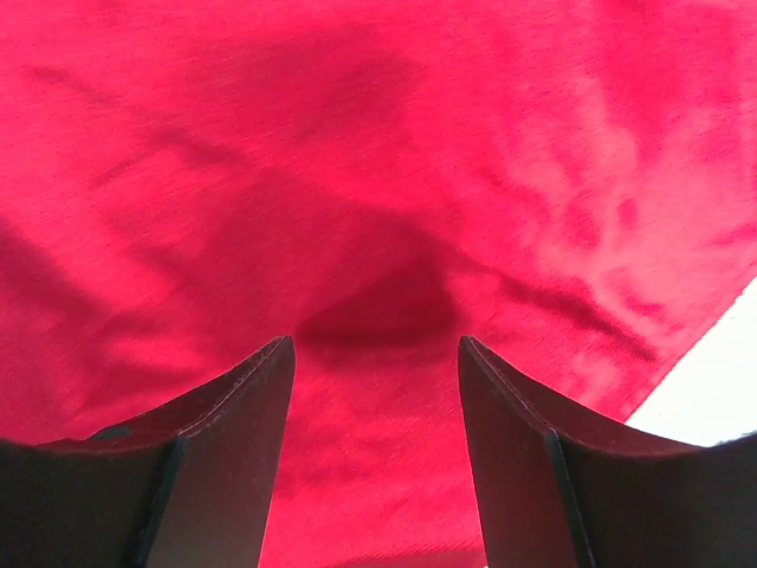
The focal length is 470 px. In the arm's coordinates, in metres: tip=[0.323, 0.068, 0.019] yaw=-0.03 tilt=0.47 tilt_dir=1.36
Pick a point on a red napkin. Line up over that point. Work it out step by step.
Red napkin: at (374, 180)
Where the gripper would land: (372, 337)
Error right in the image ~ 0.001 m
Error up in the image ~ 0.052 m
Image right, in the arm's axes = (cos(yaw), sin(yaw)) = (cos(-0.03), sin(-0.03)) = (1.000, -0.030)
Image up, in the arm's axes = (-sin(yaw), cos(yaw)) = (0.030, 1.000)
Move = error right * image right + error up * image up = 0.001 * (1.000, -0.030) + 0.052 * (0.030, 1.000) = (0.003, 0.052) m
Target = tip + move = (0.323, 0.068) + (0.003, 0.052) = (0.326, 0.120) m
Distance to move = sqrt(0.003**2 + 0.052**2) = 0.052 m
Lined up already (within 0.02 m)? 0.052 >= 0.02, so no
